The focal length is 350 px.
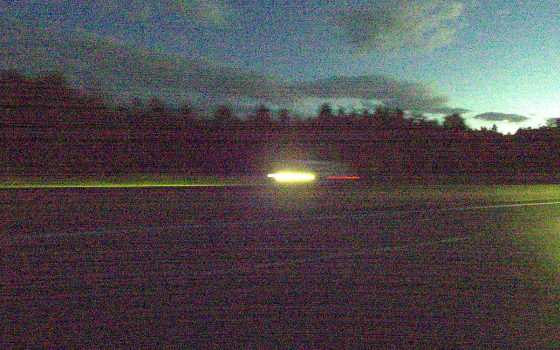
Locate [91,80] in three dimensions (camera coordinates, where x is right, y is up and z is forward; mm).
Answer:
(-24983, 12014, 46821)

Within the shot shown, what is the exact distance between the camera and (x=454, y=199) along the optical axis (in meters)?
14.8

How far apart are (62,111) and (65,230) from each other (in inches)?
1680

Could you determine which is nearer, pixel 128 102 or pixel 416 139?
pixel 128 102

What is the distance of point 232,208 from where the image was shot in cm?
1010

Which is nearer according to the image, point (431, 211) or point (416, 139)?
point (431, 211)

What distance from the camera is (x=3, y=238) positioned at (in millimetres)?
6725

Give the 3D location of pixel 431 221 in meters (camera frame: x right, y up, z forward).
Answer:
(4.30, -1.28, 9.63)

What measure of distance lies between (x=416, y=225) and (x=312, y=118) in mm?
57325

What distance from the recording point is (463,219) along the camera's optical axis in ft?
33.2

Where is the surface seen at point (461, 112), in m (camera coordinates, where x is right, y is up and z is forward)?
(41.82, 13.88, 77.45)

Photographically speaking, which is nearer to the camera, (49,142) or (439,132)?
(49,142)

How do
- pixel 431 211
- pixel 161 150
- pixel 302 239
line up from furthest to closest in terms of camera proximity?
pixel 161 150, pixel 431 211, pixel 302 239

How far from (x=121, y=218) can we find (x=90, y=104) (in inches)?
1760

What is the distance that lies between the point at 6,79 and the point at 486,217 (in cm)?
5149

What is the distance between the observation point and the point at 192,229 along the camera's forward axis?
787 centimetres

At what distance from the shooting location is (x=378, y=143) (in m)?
60.5

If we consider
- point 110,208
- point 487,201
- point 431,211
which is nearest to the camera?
point 110,208

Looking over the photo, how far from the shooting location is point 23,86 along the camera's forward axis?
49.3m

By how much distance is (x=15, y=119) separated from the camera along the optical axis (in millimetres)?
42322

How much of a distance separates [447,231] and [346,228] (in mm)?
2418

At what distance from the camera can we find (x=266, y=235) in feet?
24.4

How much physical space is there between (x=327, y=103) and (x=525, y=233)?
59.0 m
